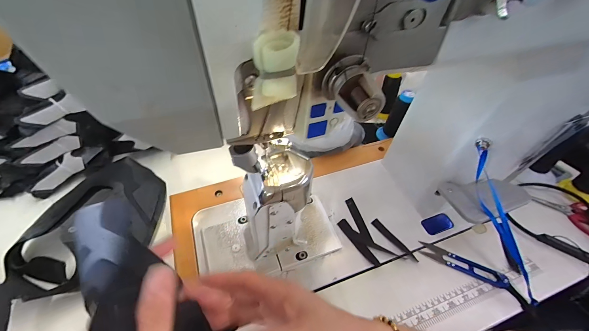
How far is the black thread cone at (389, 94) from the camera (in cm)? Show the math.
Edges: (394, 73), (382, 120)
Actual size ≈ 12.3 cm
Apparent size = √((394 - 382)² + (120 - 73)²) = 49 px
Focal length ≈ 260 px
Depth = focal length × actual size / apparent size = 260 × 12.3 / 49 = 65.3 cm
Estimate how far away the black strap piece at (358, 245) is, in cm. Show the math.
Edges: (340, 220), (378, 266)
Actual size ≈ 9.4 cm
Apparent size = √((378 - 340)² + (266 - 220)²) = 60 px
Depth = focal length × actual size / apparent size = 260 × 9.4 / 60 = 40.7 cm
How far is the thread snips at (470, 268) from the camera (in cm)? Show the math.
Edges: (421, 251), (508, 287)
Actual size ≈ 14.3 cm
Apparent size = √((508 - 421)² + (287 - 251)²) = 94 px
Depth = focal length × actual size / apparent size = 260 × 14.3 / 94 = 39.6 cm
